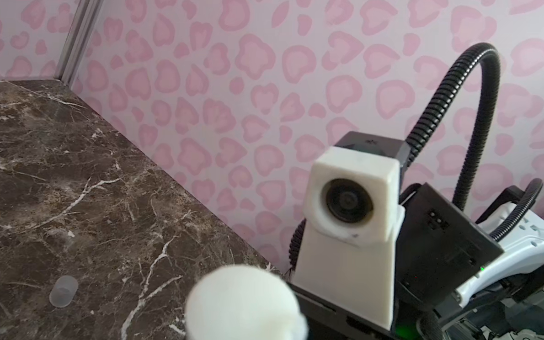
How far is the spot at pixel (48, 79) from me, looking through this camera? Depth: 65.4 cm.
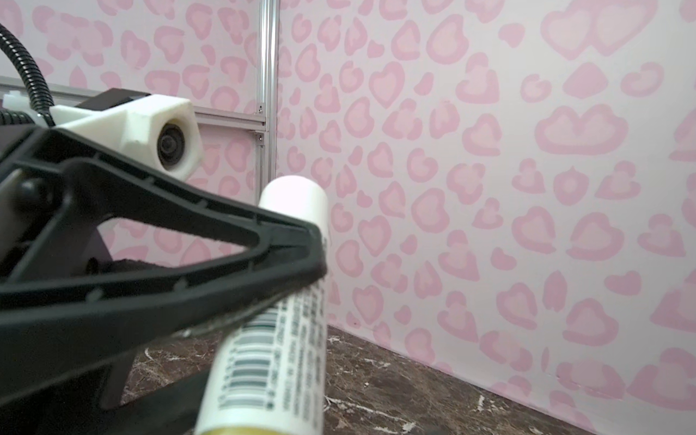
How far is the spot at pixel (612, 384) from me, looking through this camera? Depth: 52.2 cm.
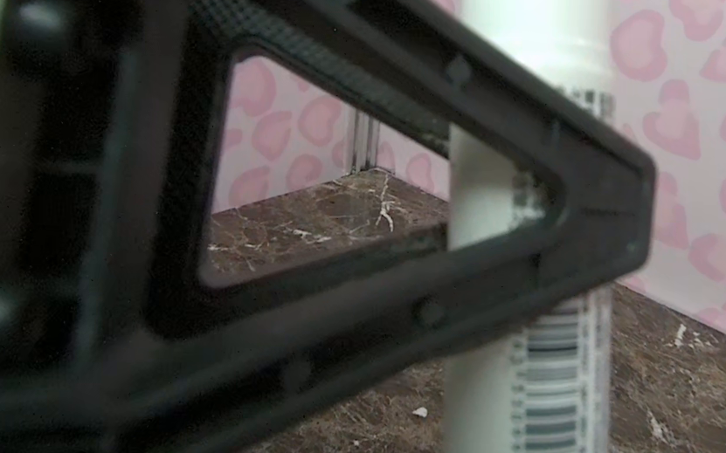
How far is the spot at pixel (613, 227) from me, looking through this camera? Depth: 7.3 cm.
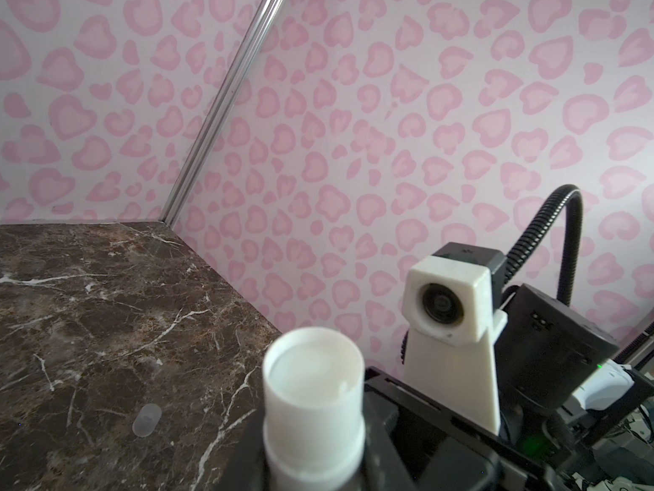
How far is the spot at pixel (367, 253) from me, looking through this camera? Depth: 69.7 cm.
